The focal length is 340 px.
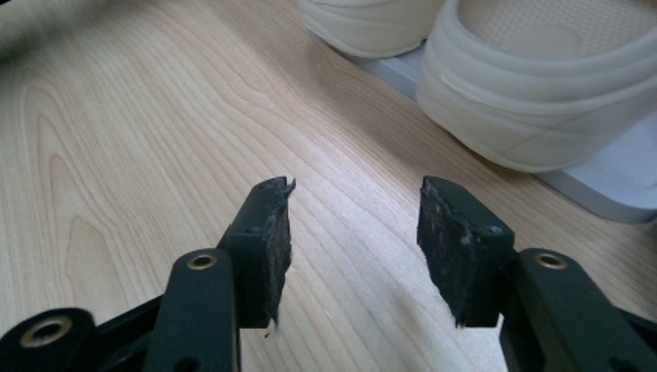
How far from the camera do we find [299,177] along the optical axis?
0.585ft

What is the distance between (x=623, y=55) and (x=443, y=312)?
108 mm

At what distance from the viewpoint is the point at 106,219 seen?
182 mm

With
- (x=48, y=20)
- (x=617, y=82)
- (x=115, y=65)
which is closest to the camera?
(x=617, y=82)

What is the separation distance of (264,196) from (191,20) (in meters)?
0.251

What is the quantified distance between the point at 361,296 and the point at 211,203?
9.1cm

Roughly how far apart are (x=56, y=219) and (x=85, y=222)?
2.0 centimetres

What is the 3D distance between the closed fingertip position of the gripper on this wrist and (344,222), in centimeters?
5.0

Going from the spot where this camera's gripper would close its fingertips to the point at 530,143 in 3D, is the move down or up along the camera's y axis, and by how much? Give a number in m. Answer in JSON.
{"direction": "up", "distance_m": 0.023}

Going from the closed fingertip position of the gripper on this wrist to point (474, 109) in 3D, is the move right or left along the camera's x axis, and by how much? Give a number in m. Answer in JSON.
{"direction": "right", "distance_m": 0.047}

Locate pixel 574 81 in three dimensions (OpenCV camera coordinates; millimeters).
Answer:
(81, -34, 110)

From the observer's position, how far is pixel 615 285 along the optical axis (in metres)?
0.131

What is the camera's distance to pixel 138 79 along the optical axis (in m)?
0.244

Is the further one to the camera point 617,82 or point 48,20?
point 48,20

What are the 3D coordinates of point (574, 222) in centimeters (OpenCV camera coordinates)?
(10.8, 1.6, 14.7)

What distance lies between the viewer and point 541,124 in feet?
0.399

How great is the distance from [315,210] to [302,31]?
149mm

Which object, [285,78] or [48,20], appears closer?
[285,78]

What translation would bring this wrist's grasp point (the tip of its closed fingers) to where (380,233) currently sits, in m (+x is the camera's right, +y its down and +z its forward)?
(0.015, 0.015, 0.043)

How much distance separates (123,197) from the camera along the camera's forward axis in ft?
0.615

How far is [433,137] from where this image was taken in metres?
0.181

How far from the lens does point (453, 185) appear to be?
0.094m

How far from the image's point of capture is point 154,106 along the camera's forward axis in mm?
225

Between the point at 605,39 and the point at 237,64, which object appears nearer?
the point at 605,39

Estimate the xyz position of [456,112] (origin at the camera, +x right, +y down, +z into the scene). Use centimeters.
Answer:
(5.2, -3.0, 13.6)

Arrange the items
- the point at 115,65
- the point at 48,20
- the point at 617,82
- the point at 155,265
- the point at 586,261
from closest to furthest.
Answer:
the point at 617,82 → the point at 586,261 → the point at 155,265 → the point at 115,65 → the point at 48,20

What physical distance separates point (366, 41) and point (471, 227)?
0.146 m
